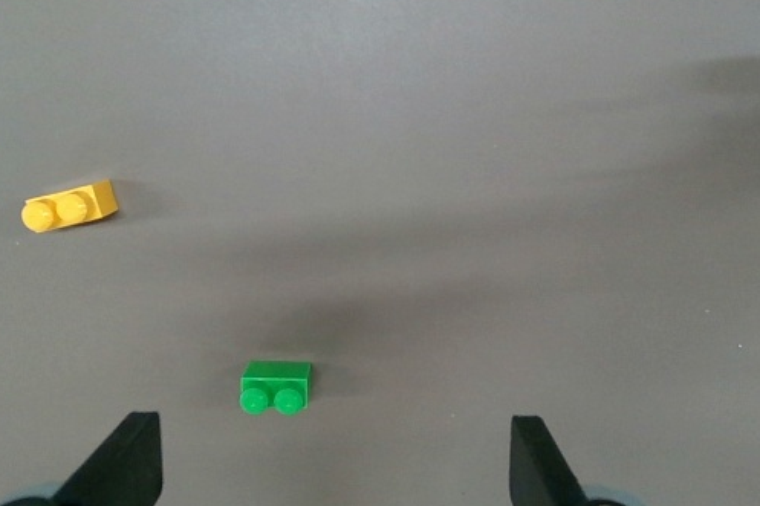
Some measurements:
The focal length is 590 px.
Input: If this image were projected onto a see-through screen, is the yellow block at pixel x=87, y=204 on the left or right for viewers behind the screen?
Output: right
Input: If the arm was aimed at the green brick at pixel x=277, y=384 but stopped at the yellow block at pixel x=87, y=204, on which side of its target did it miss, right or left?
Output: left
